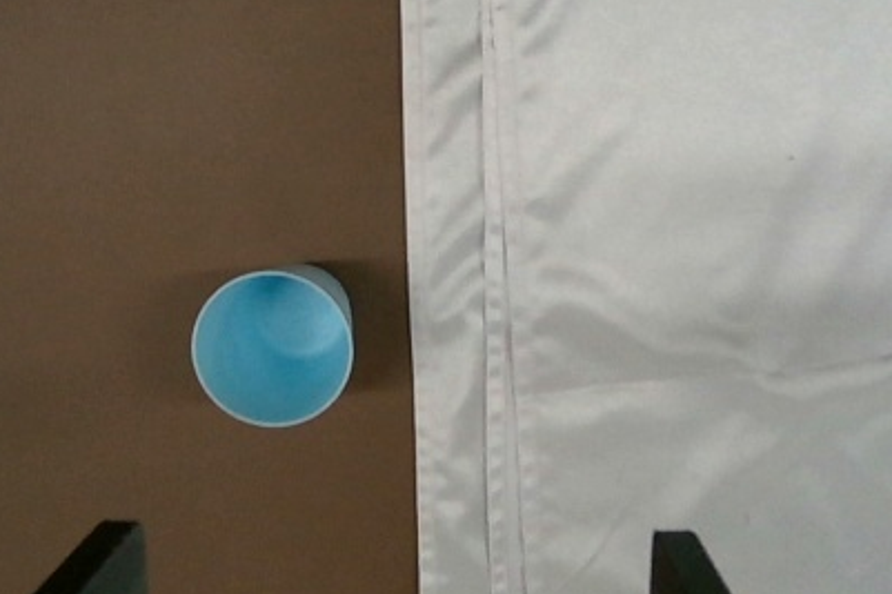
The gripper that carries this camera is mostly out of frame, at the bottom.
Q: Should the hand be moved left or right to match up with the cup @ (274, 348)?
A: left
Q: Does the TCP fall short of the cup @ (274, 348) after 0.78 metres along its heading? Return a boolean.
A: false
